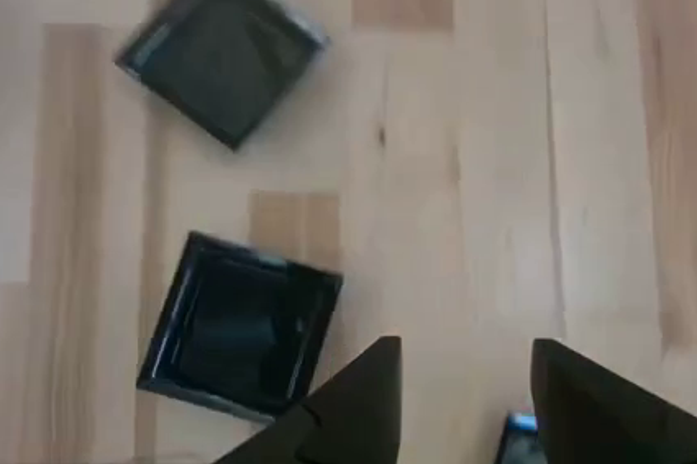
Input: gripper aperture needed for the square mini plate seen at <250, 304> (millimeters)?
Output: 63 millimeters.
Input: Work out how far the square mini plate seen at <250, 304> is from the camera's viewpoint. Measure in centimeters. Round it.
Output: 21 centimeters.
